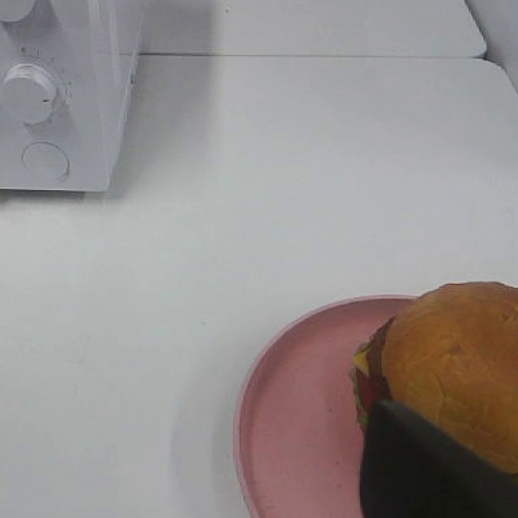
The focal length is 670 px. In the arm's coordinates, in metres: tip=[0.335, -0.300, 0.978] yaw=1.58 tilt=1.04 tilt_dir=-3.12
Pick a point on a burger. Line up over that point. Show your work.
Burger: at (475, 375)
Where the gripper would land: below the image
Offset right in the image ≈ 0.140 m
Offset up in the image ≈ 0.096 m
Image right, in the arm's axes = (cos(yaw), sin(yaw)) = (cos(1.58), sin(1.58)) = (-0.009, 1.000)
Image up, in the arm's axes = (-sin(yaw), cos(yaw)) = (-1.000, -0.009)
Move = offset right × image right + offset up × image up = 0.140 × (-0.009, 1.000) + 0.096 × (-1.000, -0.009) = (-0.097, 0.139) m
Target = tip + move = (0.335, -0.300) + (-0.097, 0.139) = (0.238, -0.161) m
Distance to move = √((-0.097)² + 0.139²) = 0.169 m
Lined up before the move (within 0.02 m)? 0.169 ≥ 0.02, so no
